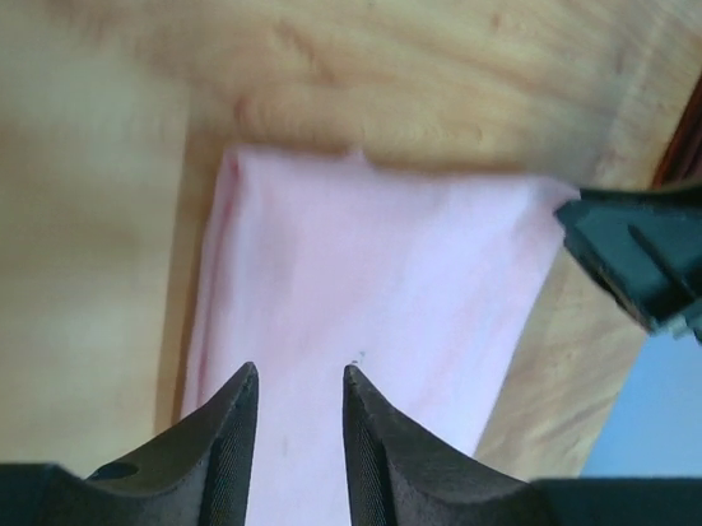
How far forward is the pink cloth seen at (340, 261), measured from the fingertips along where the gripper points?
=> 7.5 centimeters
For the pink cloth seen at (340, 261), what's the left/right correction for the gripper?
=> right by 1.7 centimeters
